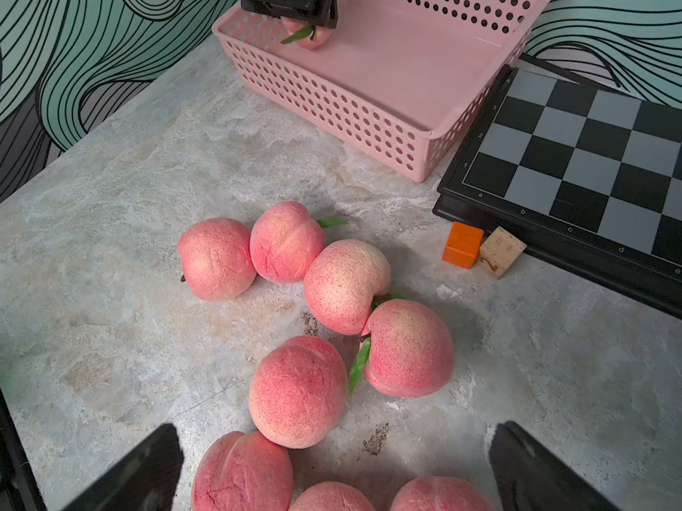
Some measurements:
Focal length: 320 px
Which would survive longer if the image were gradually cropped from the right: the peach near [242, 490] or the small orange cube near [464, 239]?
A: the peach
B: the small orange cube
A

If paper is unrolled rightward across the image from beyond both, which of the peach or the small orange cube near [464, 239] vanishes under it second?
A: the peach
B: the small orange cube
B

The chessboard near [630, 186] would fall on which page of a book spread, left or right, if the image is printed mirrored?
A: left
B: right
A

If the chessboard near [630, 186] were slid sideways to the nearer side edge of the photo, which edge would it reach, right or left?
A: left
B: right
B

